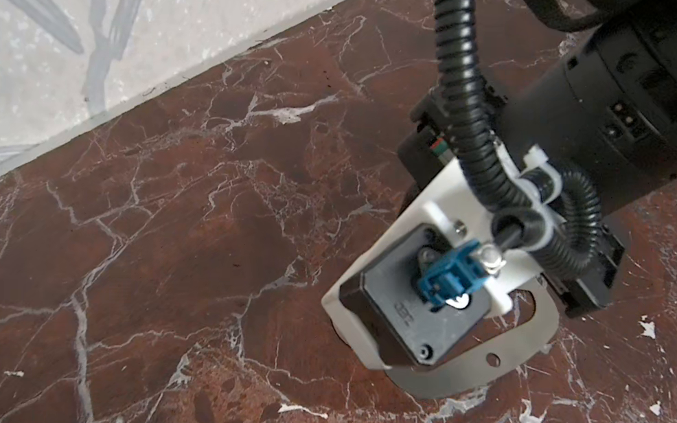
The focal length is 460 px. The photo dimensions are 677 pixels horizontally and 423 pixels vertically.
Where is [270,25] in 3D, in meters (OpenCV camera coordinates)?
(-0.079, -0.192, 0.510)

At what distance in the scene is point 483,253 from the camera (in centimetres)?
15.4

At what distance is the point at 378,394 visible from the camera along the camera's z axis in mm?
267

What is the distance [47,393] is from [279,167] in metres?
0.220

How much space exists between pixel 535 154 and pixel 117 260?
25.5 cm

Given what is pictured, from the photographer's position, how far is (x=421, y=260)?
0.511 ft

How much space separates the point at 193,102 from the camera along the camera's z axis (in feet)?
1.347

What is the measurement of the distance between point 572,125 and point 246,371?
196 millimetres

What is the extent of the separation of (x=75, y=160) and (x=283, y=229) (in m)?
0.183

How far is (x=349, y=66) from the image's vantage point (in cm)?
47.1

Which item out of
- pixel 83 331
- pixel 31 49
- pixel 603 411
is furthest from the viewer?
pixel 31 49

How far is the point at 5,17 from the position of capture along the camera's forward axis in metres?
0.318

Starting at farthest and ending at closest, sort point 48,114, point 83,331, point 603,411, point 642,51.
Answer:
point 48,114
point 603,411
point 83,331
point 642,51

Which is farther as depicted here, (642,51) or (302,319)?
(302,319)

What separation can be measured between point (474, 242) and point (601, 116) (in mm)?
62

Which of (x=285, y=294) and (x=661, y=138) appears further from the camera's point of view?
(x=285, y=294)

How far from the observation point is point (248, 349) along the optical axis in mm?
272

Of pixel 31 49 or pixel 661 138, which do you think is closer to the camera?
pixel 661 138

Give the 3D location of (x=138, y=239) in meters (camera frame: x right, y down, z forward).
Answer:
(-0.144, 0.019, 0.311)

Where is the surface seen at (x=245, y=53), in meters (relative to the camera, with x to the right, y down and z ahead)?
(-0.099, -0.151, 0.469)

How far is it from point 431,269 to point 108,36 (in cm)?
37.2

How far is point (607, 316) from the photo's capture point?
323 mm

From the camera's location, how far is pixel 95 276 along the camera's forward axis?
28.7cm
